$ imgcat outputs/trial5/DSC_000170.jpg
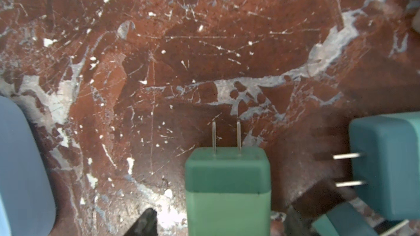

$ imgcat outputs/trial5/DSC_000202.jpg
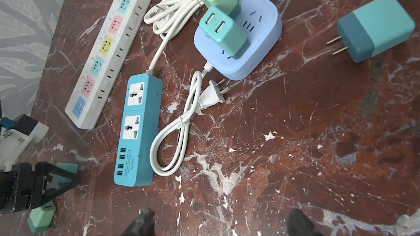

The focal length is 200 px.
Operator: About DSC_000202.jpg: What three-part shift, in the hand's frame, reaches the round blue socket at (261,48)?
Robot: I'd say 5.3 centimeters right, 3.6 centimeters up and 17.6 centimeters forward.
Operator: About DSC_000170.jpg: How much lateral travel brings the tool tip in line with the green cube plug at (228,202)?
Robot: Something like 0.6 centimeters right.
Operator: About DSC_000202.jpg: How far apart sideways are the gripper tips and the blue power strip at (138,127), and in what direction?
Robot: Probably 11.6 centimeters left.
